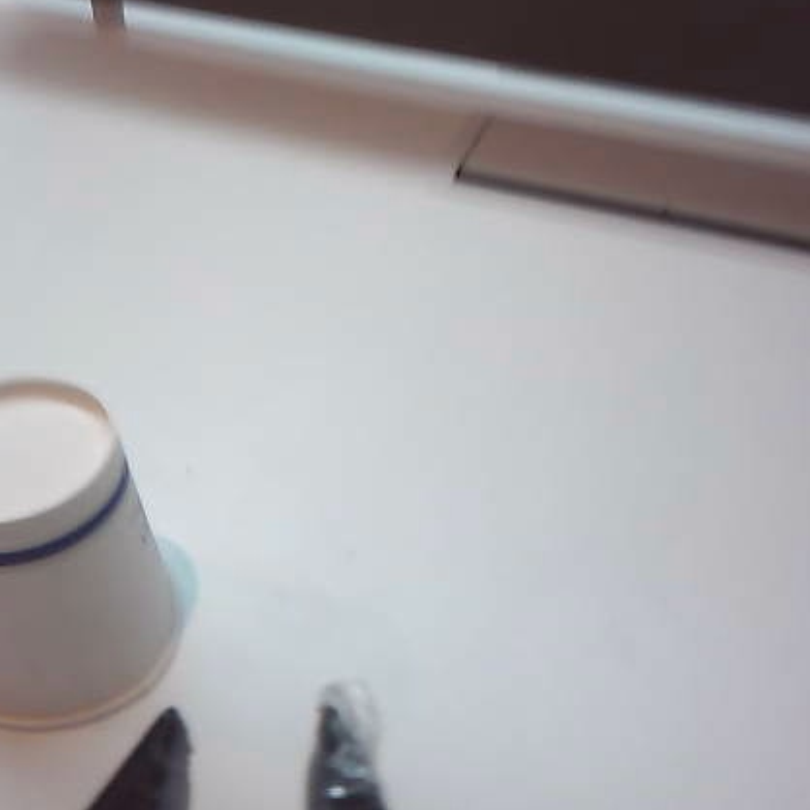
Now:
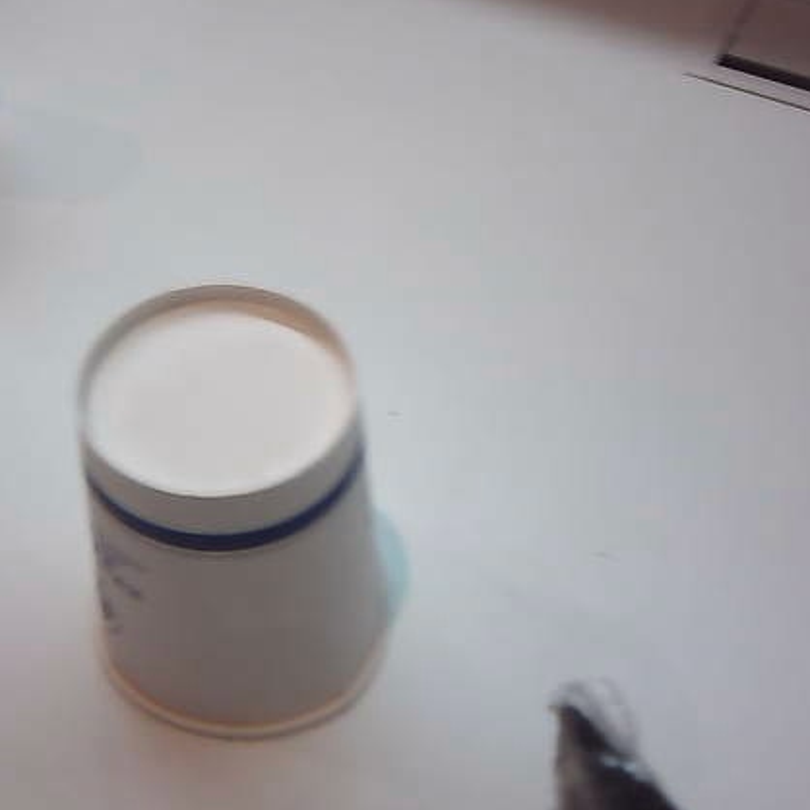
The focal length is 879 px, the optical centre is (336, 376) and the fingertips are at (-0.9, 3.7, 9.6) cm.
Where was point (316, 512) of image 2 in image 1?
[86, 530]
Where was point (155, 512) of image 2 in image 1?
out of view
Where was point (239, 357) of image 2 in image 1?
[27, 427]
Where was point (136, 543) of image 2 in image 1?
out of view
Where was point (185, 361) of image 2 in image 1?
out of view
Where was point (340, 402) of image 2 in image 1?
[102, 449]
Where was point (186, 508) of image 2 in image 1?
out of view
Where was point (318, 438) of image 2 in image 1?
[84, 475]
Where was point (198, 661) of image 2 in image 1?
[13, 663]
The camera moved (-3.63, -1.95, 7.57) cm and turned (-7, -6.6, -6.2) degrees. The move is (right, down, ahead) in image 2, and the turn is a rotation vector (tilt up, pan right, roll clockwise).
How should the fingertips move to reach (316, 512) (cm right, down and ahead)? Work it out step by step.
Match in image 1: (86, 530)
Lens distortion: small
Corrected for the turn = (86, 530) rotated by (7, 6.6, 6.2) degrees = (186, 397)
Shift in x = 186 - 316 = -130 px
Pixels from centre = 186 - 336 = -150 px
Depth = (focal length * move right - pixels from centre * move ahead) / shift = (879 * (-3.63) - (-150) * 7.57) / (-130) = (-3190.77 - (-1135.5)) / (-130) = -2055.27 / (-130) = 15.8 cm
Right of the camera = (x - centre x) * depth / focal length = (316 - 336) * 15.8 / 879 = -0.4 cm
Down from the camera = (y - centre y) * depth / focal length = (512 - 376) * 15.8 / 879 = 2.4 cm
Offset = (right, down, depth) - fingertips = (-0.4, 2.4, 15.8) - (-0.9, 3.7, 9.6) = (0.5, -1.3, 6.2) cm
If I closed now, would that point be between the fingertips? no
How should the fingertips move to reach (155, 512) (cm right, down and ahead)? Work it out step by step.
Match in image 1: out of view, so can't triangulate
Estimated depth ~ 15.4 cm
Right of the camera = (x - centre x) * depth / focal length = (155 - 336) * 15.4 / 879 = -3.2 cm
Down from the camera = (y - centre y) * depth / focal length = (512 - 376) * 15.4 / 879 = 2.4 cm
Offset = (right, down, depth) - fingertips = (-3.2, 2.4, 15.4) - (-0.9, 3.7, 9.6) = (-2.3, -1.3, 5.8) cm
If I closed now, would that point be between the fingertips? no
